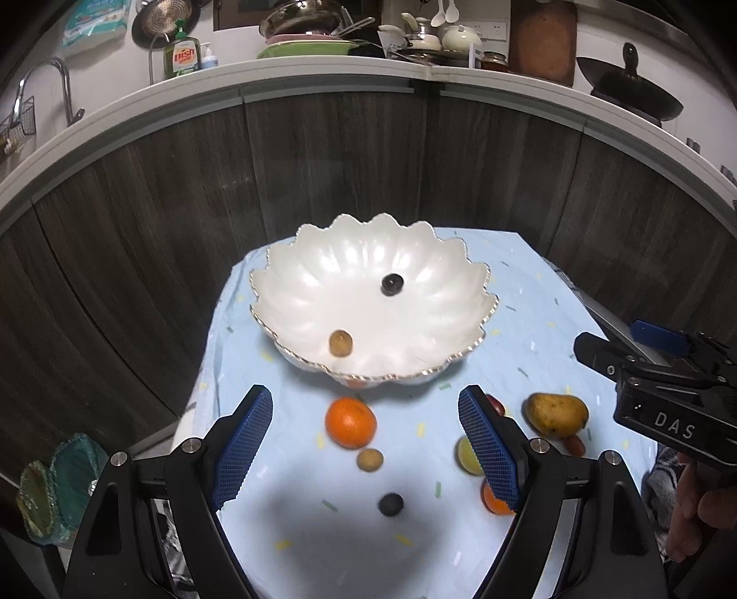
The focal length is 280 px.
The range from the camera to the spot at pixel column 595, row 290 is 443 mm.
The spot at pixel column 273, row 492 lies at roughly 205 mm from the camera.
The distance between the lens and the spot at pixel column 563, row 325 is 343 mm.
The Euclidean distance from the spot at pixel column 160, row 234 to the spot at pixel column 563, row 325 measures 655 mm.
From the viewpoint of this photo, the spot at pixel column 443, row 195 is 669 mm away.
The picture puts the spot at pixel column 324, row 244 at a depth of 401 mm.
